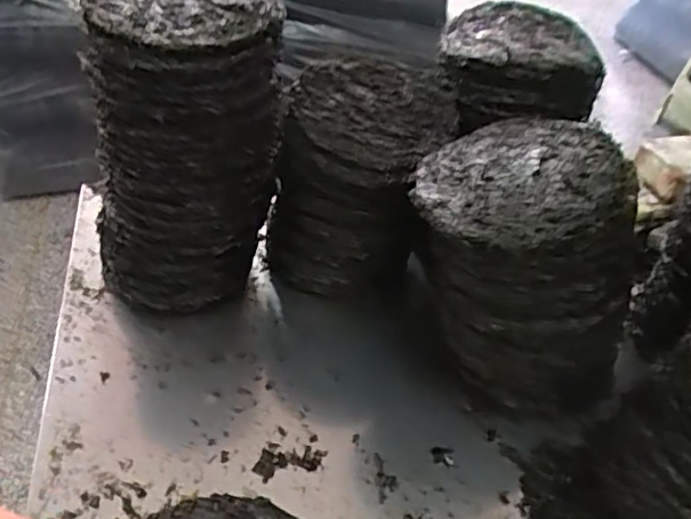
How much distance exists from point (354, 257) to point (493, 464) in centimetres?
30.1

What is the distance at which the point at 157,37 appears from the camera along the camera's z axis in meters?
0.609

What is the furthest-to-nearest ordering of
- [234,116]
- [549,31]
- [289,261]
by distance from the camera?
[289,261] → [549,31] → [234,116]

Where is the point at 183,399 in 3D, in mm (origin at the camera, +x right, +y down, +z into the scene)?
(-190, 164, 746)

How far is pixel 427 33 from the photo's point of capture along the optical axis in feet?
8.613

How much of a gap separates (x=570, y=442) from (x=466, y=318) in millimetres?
188

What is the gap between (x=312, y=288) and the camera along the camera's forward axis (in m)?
0.898

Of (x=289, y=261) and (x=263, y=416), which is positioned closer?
(x=263, y=416)

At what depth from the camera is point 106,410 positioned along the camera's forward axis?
2.345 feet

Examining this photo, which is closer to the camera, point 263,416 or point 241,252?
point 263,416

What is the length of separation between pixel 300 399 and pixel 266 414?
4.7 centimetres

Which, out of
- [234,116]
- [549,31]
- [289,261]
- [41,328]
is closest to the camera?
[234,116]

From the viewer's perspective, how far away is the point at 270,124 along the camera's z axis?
728 millimetres

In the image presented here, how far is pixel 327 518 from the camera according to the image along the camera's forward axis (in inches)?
25.50

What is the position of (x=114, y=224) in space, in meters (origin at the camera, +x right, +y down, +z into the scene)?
(-0.291, -0.044, 0.799)

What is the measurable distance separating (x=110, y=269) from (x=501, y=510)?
0.555m

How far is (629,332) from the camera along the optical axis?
88.1 centimetres

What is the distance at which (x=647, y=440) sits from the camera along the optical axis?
23.99 inches

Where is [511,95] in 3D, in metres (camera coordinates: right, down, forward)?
(0.190, -0.189, 0.745)

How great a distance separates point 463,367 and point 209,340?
1.077 feet

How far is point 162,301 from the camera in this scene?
821 millimetres

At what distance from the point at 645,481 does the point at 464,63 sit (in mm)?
479

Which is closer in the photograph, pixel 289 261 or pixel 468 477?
pixel 468 477
